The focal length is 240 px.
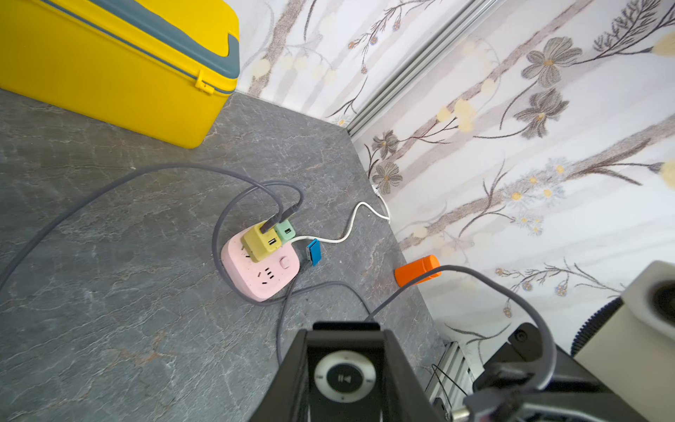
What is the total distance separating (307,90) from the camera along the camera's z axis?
644 mm

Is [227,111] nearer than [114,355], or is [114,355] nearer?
[114,355]

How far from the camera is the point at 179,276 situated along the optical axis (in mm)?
287

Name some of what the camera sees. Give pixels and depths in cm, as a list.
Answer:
- pink power strip (270, 277): 34.4 cm

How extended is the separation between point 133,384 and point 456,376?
27.44 inches

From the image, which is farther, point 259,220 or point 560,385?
point 259,220

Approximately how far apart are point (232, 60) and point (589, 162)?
0.734m

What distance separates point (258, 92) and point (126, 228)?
1.373 feet

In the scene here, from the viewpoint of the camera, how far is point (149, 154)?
0.322 meters

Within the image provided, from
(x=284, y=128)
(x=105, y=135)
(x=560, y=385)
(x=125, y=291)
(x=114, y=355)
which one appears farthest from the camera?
(x=284, y=128)

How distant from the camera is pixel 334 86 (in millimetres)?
683

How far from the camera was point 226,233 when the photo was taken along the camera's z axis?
13.88 inches

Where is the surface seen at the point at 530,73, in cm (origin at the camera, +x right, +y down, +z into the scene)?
(46.3, -31.3, 58.3)

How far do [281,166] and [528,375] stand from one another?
18.69 inches

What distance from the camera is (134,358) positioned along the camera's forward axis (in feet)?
0.757

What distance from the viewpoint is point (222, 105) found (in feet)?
1.039

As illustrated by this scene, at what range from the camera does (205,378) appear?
0.862 feet

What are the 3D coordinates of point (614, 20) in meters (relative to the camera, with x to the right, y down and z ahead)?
(0.571, -0.370, 0.494)
